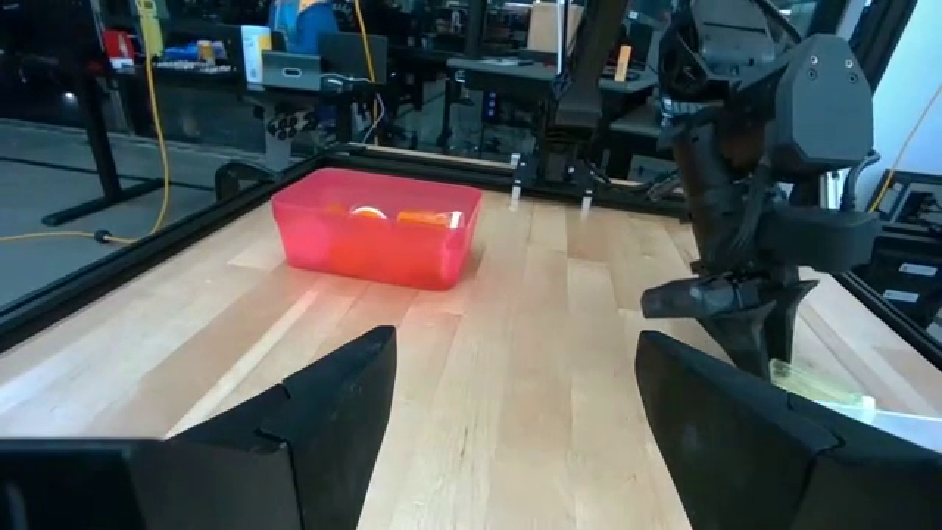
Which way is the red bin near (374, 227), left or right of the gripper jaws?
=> Left.
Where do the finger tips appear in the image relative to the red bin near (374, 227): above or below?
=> Below.
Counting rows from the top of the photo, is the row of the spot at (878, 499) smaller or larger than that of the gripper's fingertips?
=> Larger.
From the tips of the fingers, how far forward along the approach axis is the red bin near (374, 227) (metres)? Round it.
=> 0.31 metres.
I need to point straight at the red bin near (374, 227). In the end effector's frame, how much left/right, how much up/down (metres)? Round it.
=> 0.10 metres to the left and 0.05 metres down.
